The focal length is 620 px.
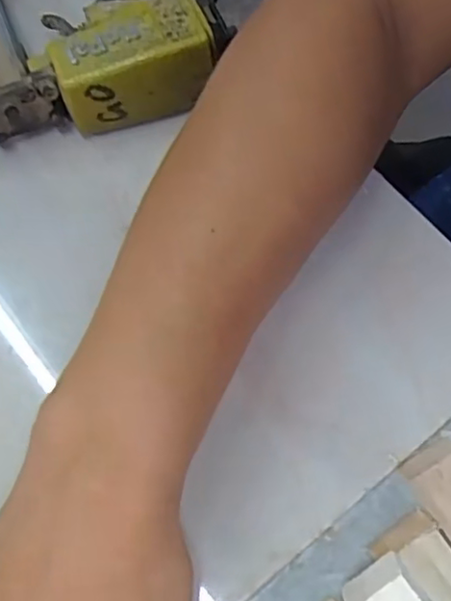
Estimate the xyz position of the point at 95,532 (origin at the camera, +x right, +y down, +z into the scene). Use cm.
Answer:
(-4.4, 7.8, 21.1)

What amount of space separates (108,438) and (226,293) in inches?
2.63

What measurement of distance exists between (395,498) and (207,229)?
150 mm

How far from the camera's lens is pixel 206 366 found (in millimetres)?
226

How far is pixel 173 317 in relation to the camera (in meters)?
0.23

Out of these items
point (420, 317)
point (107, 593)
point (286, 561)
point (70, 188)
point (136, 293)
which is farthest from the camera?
point (70, 188)

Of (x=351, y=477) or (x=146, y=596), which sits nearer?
(x=146, y=596)

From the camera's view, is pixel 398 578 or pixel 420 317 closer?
pixel 398 578

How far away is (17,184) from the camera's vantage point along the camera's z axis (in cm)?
34.5

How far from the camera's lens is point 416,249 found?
1.069 feet

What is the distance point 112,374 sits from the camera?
223 millimetres

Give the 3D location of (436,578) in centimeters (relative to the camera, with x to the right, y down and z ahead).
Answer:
(8.8, 11.6, 25.4)

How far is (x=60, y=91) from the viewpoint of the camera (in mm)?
326

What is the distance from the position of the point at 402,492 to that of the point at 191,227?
154mm

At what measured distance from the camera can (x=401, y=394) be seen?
11.56 inches

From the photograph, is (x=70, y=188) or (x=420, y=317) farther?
(x=70, y=188)

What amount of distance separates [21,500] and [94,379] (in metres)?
0.05

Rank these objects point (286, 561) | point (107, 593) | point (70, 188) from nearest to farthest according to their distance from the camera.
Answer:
1. point (107, 593)
2. point (286, 561)
3. point (70, 188)

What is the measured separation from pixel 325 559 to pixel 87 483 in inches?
4.60

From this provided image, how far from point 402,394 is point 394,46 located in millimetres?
157

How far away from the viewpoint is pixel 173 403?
0.723ft

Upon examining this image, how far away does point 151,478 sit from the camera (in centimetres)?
21.5

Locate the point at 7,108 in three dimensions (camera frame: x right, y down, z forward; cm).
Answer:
(-11.3, -10.0, 32.5)
